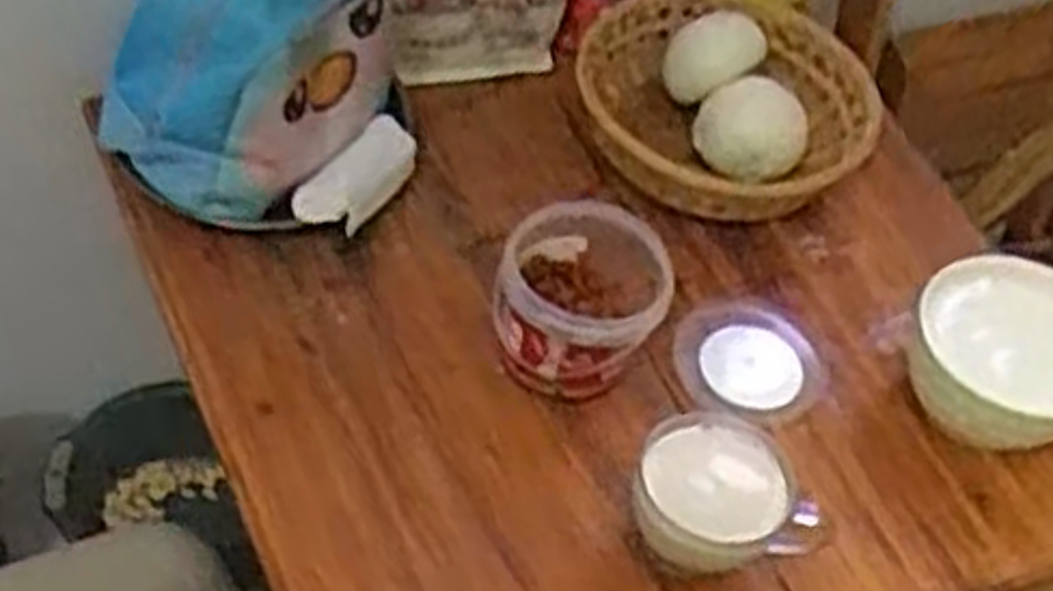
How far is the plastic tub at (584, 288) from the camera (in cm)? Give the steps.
Opposite edges: (583, 200), (583, 398)
Physical size ≈ 14.5 cm
Apparent size = 398 - 200 = 198 px
Focal length ≈ 1450 px
Distance from the camera = focal length × physical size / apparent size = 1450 × 14.5 / 198 = 106.2 cm
